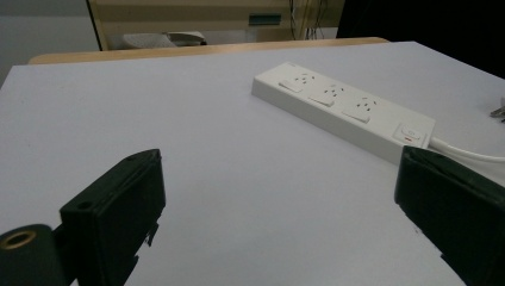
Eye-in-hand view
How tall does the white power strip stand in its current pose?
Roughly 0.027 m.

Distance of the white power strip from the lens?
Roughly 0.280 m.

